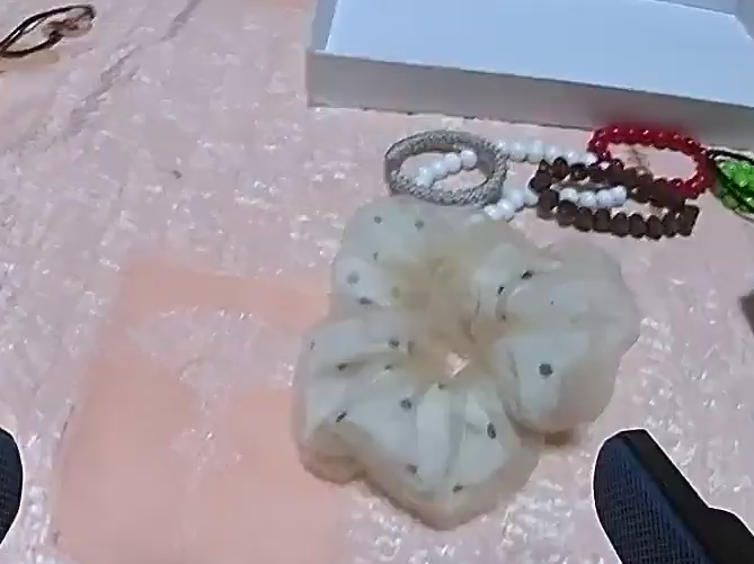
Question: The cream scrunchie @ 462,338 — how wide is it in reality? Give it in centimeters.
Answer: roughly 9.5 centimeters

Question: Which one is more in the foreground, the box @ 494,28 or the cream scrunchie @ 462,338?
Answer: the cream scrunchie

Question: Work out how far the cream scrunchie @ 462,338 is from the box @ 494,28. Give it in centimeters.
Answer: roughly 28.0 centimeters

